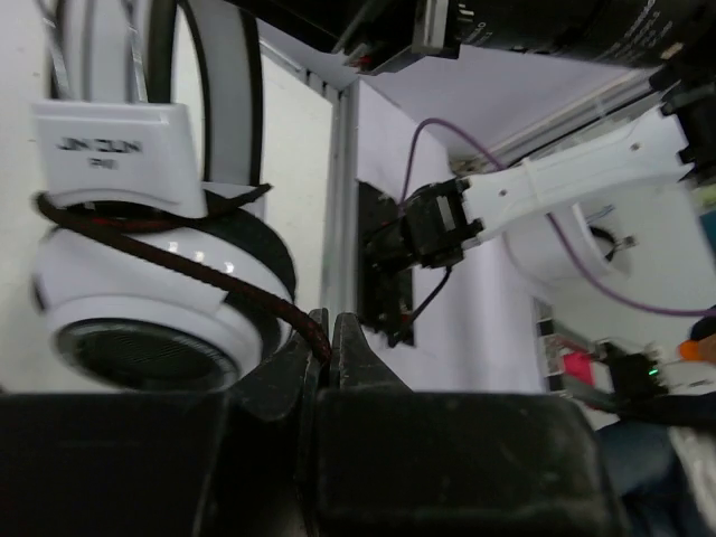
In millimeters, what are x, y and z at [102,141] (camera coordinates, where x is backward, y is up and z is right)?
(-149, 45, -85)

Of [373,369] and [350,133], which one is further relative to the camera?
[350,133]

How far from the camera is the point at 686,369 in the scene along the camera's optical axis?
0.940 metres

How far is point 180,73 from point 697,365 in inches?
43.77

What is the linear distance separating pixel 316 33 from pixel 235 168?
9.1 centimetres

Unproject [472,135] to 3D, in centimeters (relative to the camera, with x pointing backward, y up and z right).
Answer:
(-78.9, 24.7, 22.2)

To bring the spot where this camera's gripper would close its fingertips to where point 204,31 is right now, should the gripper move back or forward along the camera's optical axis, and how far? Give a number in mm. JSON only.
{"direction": "forward", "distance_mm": 66}

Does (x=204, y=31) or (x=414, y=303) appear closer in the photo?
(x=204, y=31)

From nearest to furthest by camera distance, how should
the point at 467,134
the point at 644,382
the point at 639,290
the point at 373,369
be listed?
the point at 373,369, the point at 467,134, the point at 644,382, the point at 639,290

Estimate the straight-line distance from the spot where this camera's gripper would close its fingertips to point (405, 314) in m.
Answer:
0.432

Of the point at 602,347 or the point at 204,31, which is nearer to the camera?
the point at 204,31

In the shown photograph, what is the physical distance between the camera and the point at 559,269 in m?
0.840

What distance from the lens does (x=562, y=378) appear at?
81.8 centimetres

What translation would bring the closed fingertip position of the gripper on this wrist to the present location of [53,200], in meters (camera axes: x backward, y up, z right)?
(-0.008, 0.043, -0.102)

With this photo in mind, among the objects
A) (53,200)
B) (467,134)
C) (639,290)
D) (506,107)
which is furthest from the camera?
(639,290)

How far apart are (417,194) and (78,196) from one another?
37.1cm

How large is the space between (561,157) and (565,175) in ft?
0.062

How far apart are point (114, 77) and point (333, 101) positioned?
1.733ft

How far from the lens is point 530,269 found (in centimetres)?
86.3

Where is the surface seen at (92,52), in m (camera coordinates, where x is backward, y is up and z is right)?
(-0.150, 0.076, -0.089)

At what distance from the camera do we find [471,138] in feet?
2.593

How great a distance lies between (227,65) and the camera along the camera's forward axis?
0.743 feet

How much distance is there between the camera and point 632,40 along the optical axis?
16.5 centimetres

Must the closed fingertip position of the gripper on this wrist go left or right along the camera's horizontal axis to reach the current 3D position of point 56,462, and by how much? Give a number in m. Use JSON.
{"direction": "left", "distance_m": 0.016}

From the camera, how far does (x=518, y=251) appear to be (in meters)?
0.849

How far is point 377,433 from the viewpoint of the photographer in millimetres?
33

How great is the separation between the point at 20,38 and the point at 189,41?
161 mm
